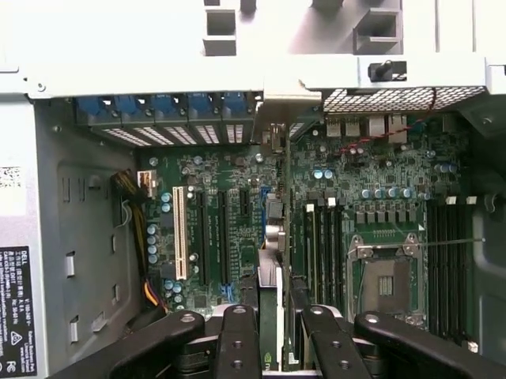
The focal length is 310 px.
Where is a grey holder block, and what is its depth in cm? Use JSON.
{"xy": [376, 33], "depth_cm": 30.3}
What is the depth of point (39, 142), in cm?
15.4
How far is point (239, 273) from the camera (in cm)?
30.0
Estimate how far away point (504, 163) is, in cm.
27.0
